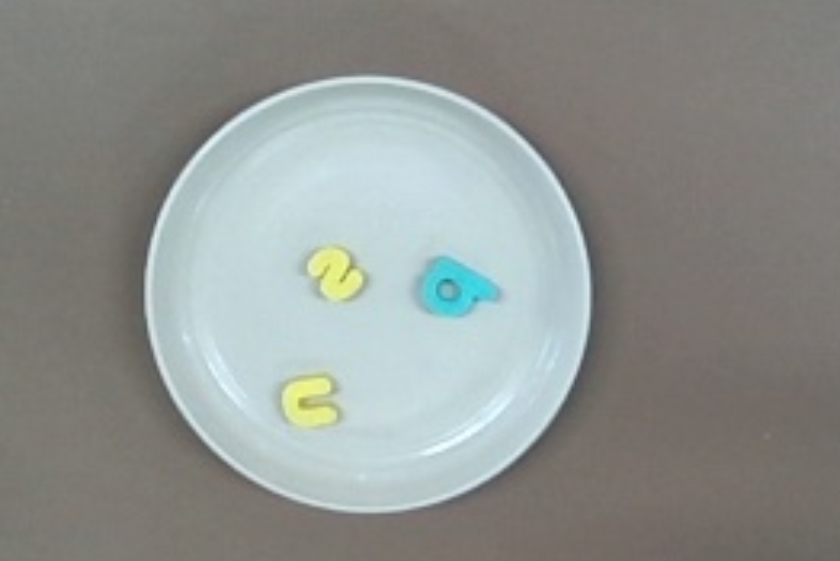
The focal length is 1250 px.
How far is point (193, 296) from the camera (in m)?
0.57
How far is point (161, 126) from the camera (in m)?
0.56
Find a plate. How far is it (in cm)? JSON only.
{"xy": [367, 277], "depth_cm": 57.3}
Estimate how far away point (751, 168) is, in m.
0.57
